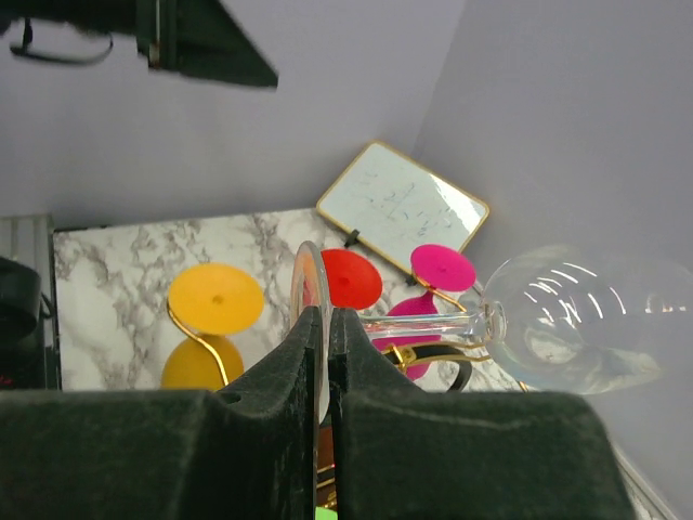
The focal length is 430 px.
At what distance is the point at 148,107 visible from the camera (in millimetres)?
674

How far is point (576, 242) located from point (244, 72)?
607 millimetres

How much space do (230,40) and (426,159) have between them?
2.409ft

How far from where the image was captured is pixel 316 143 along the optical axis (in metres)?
0.87

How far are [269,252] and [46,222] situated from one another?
1.235ft

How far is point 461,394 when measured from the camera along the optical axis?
0.114 feet

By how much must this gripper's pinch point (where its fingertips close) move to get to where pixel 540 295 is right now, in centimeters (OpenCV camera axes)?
(8.7, -0.4, 2.7)

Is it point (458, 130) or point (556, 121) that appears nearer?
point (556, 121)

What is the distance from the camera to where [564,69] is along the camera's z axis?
0.67 metres

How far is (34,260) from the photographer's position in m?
0.66

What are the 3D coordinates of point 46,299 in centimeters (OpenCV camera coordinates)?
(-42.9, 5.3, 59.8)

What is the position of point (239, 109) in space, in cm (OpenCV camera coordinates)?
(-19.1, -26.7, 74.7)

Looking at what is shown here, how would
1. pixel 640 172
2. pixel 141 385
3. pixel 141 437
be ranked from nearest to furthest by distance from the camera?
pixel 141 437
pixel 141 385
pixel 640 172

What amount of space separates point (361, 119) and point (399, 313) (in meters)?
0.51

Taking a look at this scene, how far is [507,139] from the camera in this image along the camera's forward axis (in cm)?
79.0

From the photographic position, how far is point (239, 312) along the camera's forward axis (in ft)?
1.11

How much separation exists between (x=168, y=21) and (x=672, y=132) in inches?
24.47

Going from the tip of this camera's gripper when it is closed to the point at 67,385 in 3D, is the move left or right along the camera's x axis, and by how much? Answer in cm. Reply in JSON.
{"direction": "left", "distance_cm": 35.0}

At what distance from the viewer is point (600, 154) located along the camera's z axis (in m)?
0.65

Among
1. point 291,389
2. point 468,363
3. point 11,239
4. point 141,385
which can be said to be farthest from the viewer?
point 11,239

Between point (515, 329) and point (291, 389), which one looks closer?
point (291, 389)

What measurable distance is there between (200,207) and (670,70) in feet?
2.59

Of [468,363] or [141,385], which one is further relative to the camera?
[141,385]

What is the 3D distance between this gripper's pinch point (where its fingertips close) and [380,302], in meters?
0.64

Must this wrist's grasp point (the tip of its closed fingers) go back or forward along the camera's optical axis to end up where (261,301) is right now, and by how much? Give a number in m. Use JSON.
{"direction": "forward", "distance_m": 0.204}

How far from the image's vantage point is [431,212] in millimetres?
861

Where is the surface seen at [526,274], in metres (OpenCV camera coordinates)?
(0.076, 0.005, 0.180)
